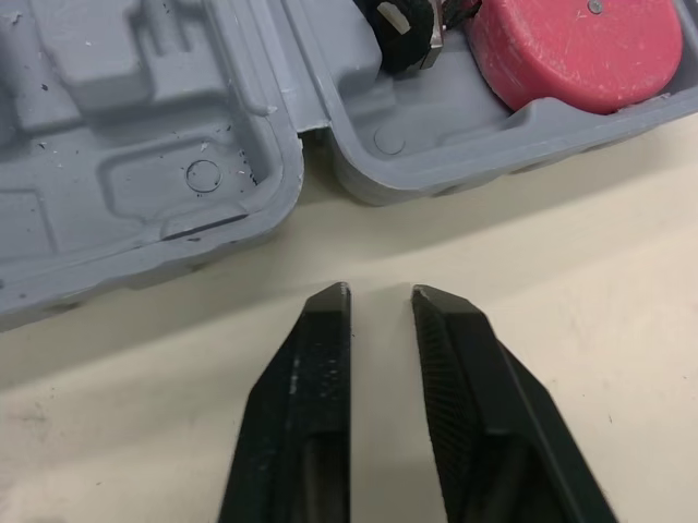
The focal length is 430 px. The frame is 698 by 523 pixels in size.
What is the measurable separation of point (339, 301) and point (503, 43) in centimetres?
7.9

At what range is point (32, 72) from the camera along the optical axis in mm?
90

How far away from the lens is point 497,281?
11.6cm

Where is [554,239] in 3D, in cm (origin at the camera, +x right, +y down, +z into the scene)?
(6.0, -0.7, 12.3)

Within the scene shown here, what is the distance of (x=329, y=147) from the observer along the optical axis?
3.81 inches

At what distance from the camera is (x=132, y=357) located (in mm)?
96

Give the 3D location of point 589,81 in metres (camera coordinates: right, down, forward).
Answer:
(0.061, -0.046, 0.106)

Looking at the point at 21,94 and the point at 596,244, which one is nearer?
the point at 21,94

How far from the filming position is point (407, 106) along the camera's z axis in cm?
11.4

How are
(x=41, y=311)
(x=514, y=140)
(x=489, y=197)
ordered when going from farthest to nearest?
1. (x=489, y=197)
2. (x=514, y=140)
3. (x=41, y=311)

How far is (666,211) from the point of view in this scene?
0.133 metres

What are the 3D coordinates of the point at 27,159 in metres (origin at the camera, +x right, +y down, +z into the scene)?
(-0.068, -0.022, 0.090)

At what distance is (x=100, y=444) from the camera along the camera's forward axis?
92mm

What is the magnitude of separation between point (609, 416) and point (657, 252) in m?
0.053

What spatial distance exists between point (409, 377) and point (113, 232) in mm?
75

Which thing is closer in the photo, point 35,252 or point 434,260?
point 35,252

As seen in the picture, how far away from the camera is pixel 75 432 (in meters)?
0.091

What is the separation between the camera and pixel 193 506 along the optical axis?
0.305ft

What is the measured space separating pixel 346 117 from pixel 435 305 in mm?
45

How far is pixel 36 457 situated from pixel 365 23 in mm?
121

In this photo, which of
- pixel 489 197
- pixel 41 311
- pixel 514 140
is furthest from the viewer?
pixel 489 197

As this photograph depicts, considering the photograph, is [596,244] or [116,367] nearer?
[116,367]
